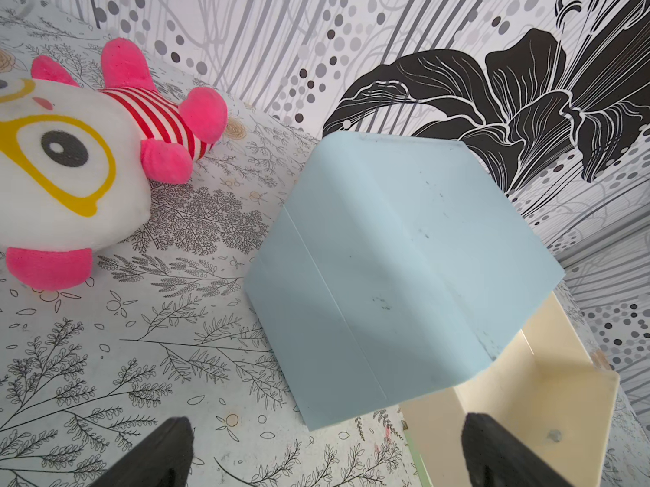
Gripper-frame vertical error to the plush toy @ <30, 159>?
A: down: 6.2 cm
B: up: 6.2 cm
B: up: 6.2 cm
Is the target, the plush toy, left or right of where the fingers are?
A: right
B: left
B: left
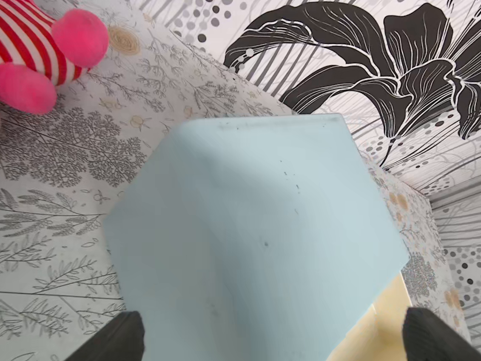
Gripper-frame vertical error to the pink plush toy @ <38, 44>?
A: down: 6.2 cm
B: up: 6.2 cm
B: up: 6.2 cm
Is the target, the pink plush toy @ <38, 44>, left or right of where the fingers are?
A: left
B: right
A: left
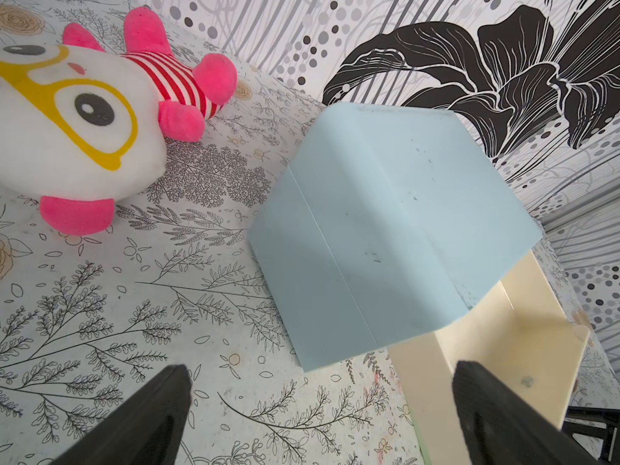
Gripper-frame vertical error to the plush toy?
A: up: 5.8 cm
B: down: 5.8 cm
A: up: 5.8 cm
Is the target, the plush toy, left or right of where the fingers are?
A: right
B: left
B: left
